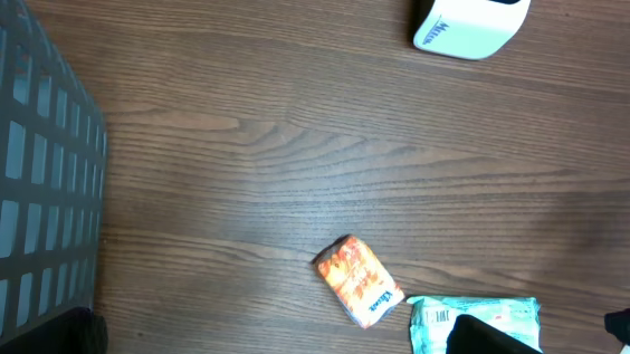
**Does the small orange packet at pixel (358, 278) fit in 2cm of space side to side? Format: JSON**
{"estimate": false}

**Please estimate the real-world length of the small orange packet at pixel (358, 278), taking its longest visible dimension. Use centimeters. Format: JSON**
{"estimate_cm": 8.2}

**In the actual world, the small orange packet at pixel (358, 278) is how far from the teal packet at pixel (509, 314)? Use centimeters. Format: JSON**
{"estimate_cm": 15.1}

